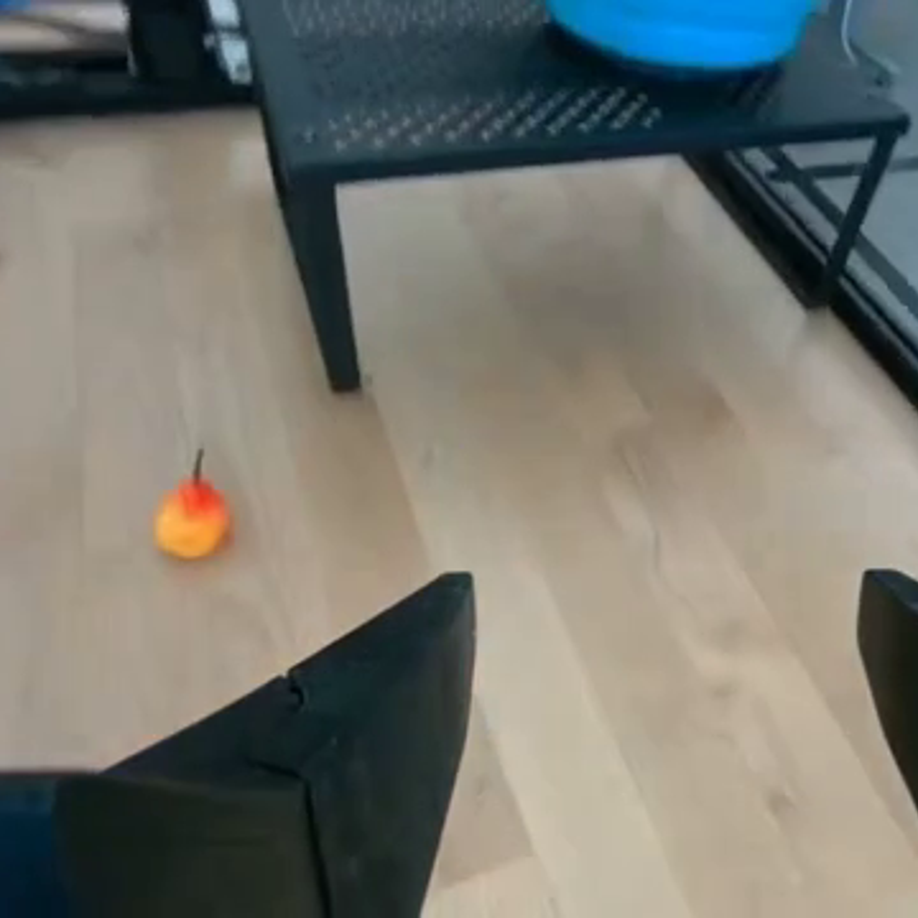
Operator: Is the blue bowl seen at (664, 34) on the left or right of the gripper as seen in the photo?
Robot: right
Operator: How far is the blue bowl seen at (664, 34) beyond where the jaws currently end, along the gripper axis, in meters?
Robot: 0.345
